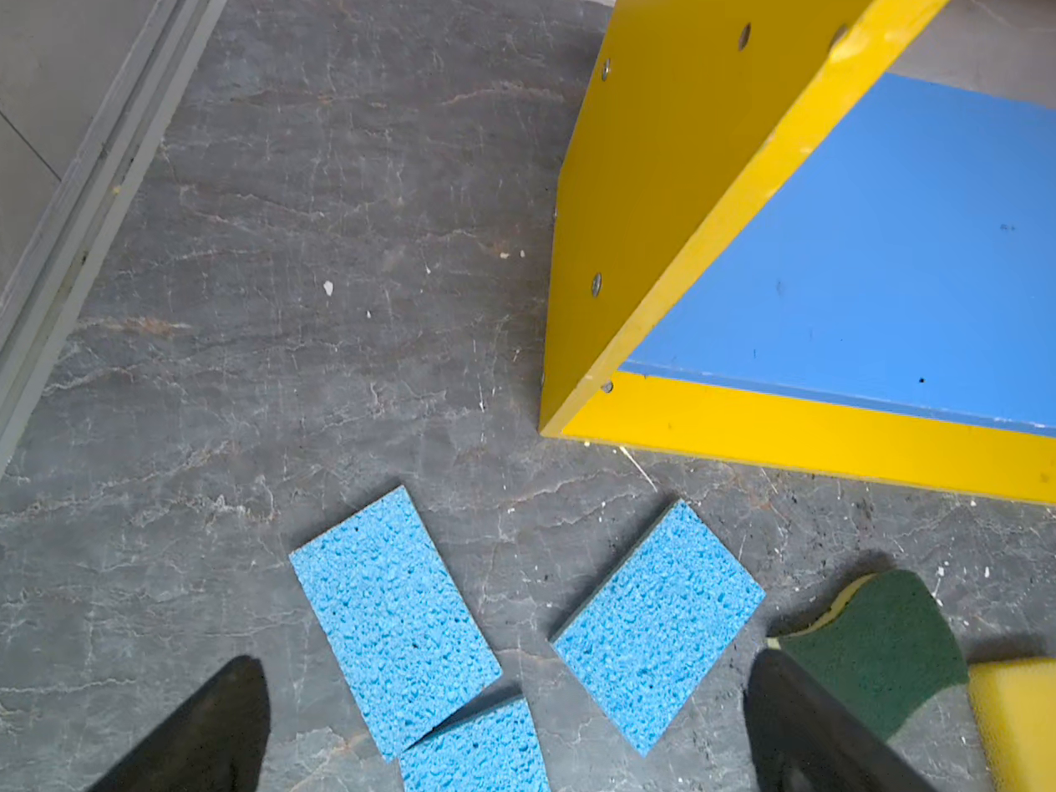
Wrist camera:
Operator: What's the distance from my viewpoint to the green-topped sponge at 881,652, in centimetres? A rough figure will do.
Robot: 35 centimetres
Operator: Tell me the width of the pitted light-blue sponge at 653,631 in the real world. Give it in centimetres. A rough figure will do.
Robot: 8 centimetres
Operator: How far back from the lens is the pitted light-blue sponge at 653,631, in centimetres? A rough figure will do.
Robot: 34 centimetres
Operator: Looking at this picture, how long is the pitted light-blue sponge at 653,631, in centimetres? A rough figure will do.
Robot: 12 centimetres
